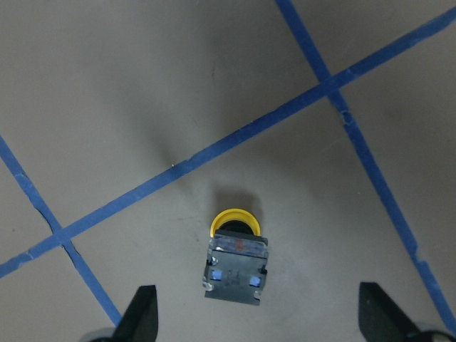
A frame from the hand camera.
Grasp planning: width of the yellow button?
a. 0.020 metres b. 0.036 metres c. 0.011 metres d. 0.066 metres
b
